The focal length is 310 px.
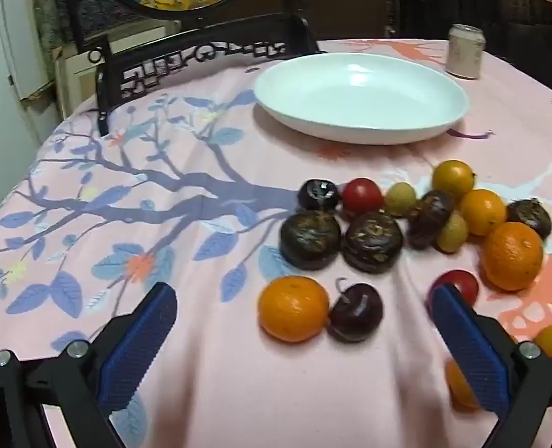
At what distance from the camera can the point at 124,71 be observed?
1.371 feet

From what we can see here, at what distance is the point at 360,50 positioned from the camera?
0.54 metres

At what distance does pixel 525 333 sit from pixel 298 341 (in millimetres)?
141

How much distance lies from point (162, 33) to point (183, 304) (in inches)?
47.74

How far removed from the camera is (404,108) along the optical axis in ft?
1.11

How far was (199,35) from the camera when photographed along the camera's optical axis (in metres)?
0.43

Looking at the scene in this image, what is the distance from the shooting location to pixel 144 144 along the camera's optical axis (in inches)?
13.51

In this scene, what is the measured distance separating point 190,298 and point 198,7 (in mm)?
444

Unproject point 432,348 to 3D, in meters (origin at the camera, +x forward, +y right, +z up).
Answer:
(0.147, 0.084, -0.071)

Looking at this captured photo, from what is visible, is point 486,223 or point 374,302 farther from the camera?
point 486,223

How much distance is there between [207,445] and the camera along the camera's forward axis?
12.6cm

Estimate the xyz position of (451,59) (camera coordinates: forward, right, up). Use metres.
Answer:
(0.418, 0.297, 0.278)

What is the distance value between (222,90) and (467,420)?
1.557 ft

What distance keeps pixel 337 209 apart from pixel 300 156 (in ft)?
0.27

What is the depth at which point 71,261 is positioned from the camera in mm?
224

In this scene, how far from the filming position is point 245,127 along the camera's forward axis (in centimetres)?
33.4

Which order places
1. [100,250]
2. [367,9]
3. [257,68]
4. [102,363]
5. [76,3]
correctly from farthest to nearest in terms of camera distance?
[367,9], [257,68], [76,3], [100,250], [102,363]

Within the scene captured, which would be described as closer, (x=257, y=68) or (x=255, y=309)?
(x=255, y=309)

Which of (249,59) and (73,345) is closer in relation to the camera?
(73,345)

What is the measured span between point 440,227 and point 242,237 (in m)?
0.14

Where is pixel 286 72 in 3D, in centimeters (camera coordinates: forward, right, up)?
(39.4, 1.2, 20.7)

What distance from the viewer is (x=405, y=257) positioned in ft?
0.64

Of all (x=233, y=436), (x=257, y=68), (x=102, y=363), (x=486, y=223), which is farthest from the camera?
(x=257, y=68)
